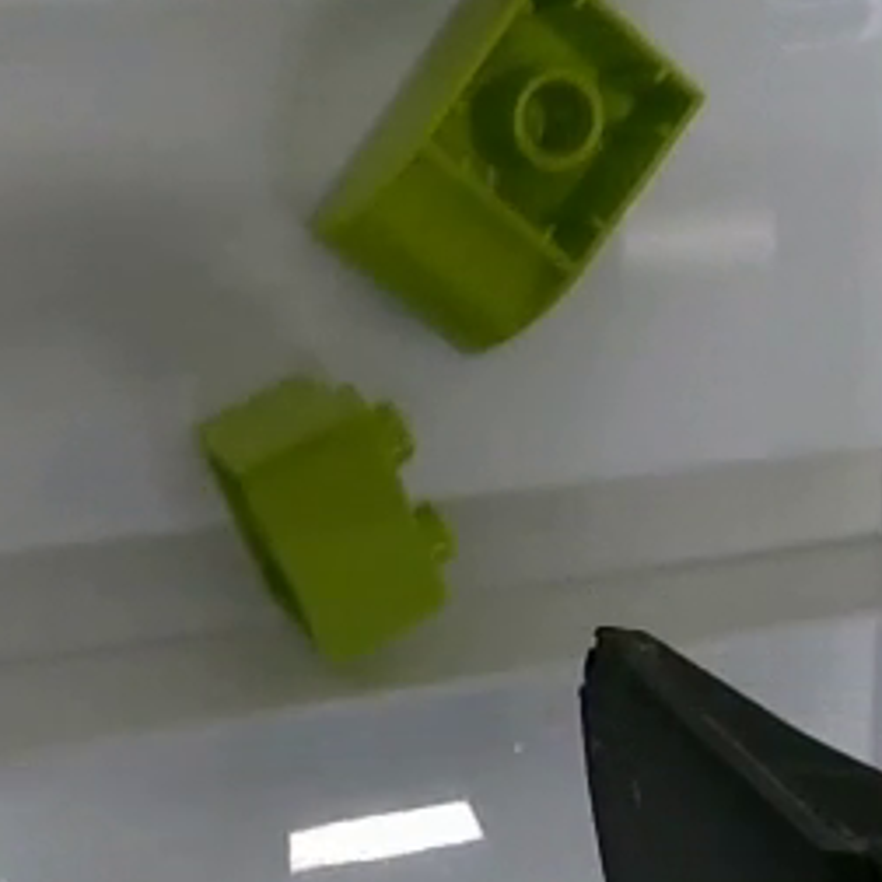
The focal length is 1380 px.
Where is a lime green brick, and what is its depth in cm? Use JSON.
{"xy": [306, 460], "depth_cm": 18.0}
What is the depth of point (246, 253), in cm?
20.3
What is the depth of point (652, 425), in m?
0.226
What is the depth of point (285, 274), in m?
0.205
